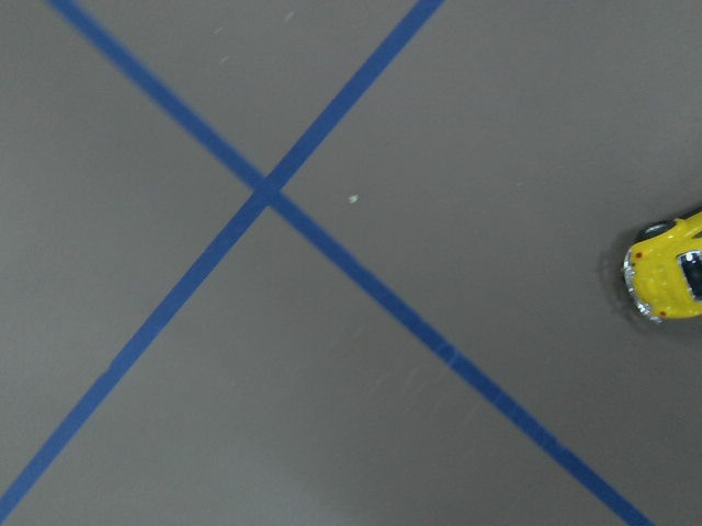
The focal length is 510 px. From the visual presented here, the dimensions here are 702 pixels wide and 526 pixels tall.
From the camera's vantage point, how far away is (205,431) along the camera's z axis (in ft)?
0.95

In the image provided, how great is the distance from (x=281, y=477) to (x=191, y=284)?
122 mm

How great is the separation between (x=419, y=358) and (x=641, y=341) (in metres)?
0.12

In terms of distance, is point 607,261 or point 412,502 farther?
point 412,502

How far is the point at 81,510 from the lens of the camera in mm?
301

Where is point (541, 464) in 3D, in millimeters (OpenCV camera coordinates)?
(107, 112, 285)

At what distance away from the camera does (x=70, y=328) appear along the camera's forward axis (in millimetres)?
284

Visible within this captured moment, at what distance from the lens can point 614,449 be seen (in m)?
0.28

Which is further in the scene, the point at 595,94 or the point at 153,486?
the point at 153,486

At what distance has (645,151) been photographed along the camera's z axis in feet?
0.85

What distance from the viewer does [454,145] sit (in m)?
0.26

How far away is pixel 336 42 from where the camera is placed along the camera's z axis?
0.26 meters

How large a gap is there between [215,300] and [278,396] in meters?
0.06

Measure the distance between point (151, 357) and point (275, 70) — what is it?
17.0cm

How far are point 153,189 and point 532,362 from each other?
225 mm

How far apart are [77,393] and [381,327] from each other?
0.18 meters

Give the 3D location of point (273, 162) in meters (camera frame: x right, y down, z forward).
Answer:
(-0.041, -0.054, 0.268)

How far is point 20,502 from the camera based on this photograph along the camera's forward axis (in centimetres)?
30.2

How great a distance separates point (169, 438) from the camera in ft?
0.96

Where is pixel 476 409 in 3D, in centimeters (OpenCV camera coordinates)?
(7.0, 8.0, 28.2)
